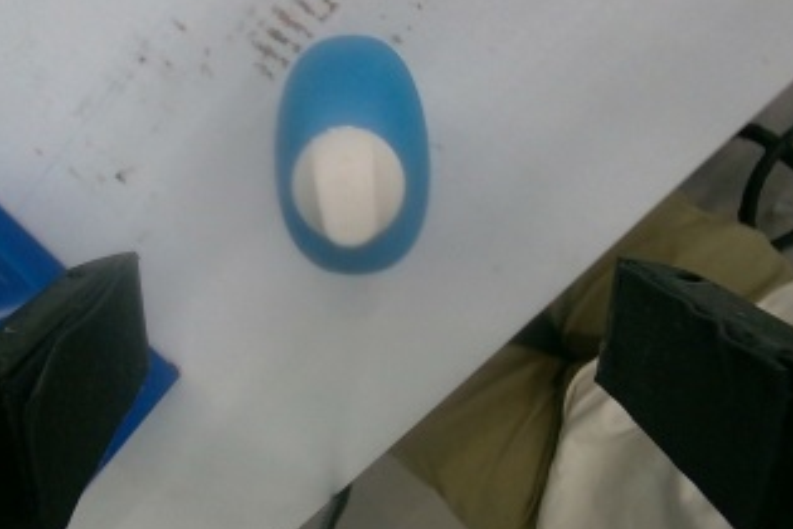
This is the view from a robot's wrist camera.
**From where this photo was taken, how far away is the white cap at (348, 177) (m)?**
About 0.151 m.

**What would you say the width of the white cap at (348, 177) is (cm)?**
About 3.2 cm.

